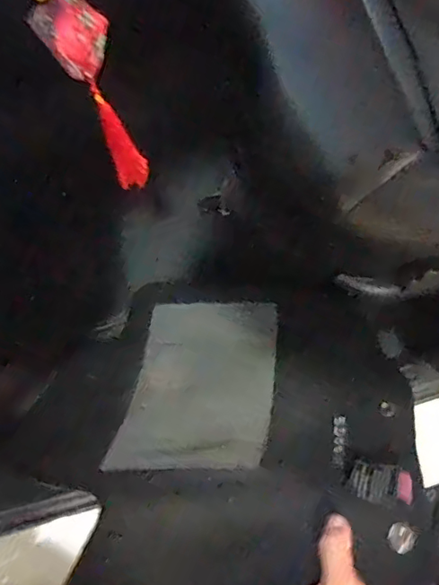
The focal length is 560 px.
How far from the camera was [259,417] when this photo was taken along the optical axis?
2.138ft

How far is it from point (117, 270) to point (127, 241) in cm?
4.1

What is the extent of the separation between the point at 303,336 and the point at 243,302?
10.0 cm

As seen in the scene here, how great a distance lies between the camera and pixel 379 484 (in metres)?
0.52

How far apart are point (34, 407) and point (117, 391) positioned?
9.8 centimetres

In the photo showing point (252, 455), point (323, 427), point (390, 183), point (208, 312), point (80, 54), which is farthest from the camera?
point (208, 312)

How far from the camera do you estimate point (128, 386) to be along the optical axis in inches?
27.54

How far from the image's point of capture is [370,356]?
697mm

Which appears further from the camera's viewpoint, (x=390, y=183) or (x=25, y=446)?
(x=25, y=446)

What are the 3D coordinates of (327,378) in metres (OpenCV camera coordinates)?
(0.135, 0.108, 0.684)

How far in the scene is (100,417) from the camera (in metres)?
0.66

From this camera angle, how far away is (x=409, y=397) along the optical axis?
26.00 inches

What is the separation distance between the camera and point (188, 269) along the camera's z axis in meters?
0.78

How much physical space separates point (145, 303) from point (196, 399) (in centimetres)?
15.1

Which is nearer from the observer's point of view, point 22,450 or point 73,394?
point 22,450

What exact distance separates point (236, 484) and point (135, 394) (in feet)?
0.65

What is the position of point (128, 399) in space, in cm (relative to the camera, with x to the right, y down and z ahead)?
(-10.8, 13.2, 68.9)

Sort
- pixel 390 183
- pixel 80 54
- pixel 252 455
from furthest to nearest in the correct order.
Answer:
pixel 252 455 > pixel 390 183 > pixel 80 54

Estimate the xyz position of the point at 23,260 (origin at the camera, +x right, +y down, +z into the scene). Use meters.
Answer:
(-0.235, -0.037, 0.705)

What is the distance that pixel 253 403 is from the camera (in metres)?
0.68

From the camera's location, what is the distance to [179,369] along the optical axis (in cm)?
72.2

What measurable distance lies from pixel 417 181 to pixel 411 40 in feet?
0.53

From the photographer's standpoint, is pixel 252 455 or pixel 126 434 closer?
pixel 252 455
